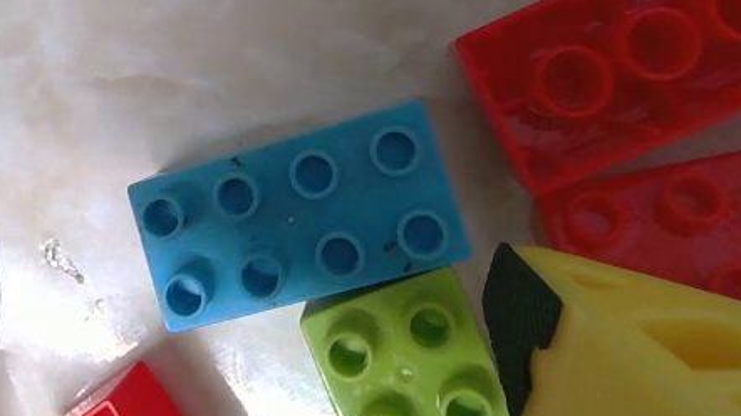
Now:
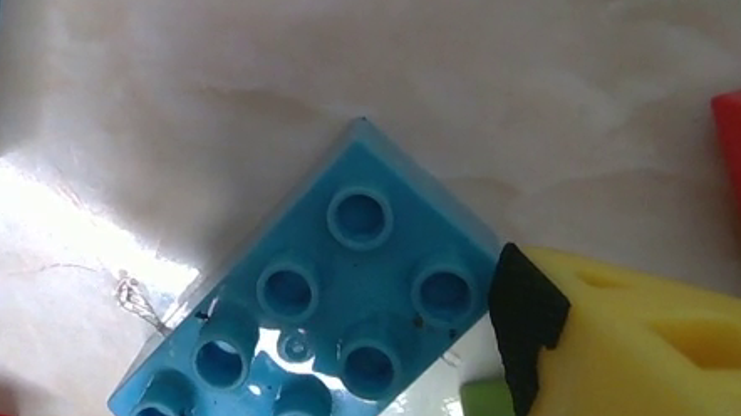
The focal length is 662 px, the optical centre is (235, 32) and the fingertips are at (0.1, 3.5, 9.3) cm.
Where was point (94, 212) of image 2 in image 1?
[22, 191]
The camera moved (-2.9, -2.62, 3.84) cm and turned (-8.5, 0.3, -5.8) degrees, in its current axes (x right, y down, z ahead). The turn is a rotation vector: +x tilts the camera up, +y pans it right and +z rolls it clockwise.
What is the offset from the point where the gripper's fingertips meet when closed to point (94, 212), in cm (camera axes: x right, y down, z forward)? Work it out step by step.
In image 1: (22, 191)
Lens distortion: small
Without the rotation = (22, 191) rotated by (8.5, -0.3, 5.8) degrees = (13, 68)
Parallax in y = 68 − 212 = -144 px
Pixels from centre = 68 − 32 = 36 px
Depth = (focal length × move down − pixels from centre × move ahead) / parallax = (662 × (-2.62) − 36 × 3.84) / (-144) = (-1734.44 − 138.24) / (-144) = -1872.68 / (-144) = 13.0 cm
Right of the camera = (x − centre x) × depth / focal length = (94 − 235) × 13.0 / 662 = -2.8 cm
Down from the camera = (y − centre y) × depth / focal length = (212 − 32) × 13.0 / 662 = 3.5 cm
From the fingertips = (right, down, depth) − fingertips = (-2.8, 3.5, 13.0) − (0.1, 3.5, 9.3) = (-2.9, 0.0, 3.7) cm
Would the fingertips close on that exact spot? no
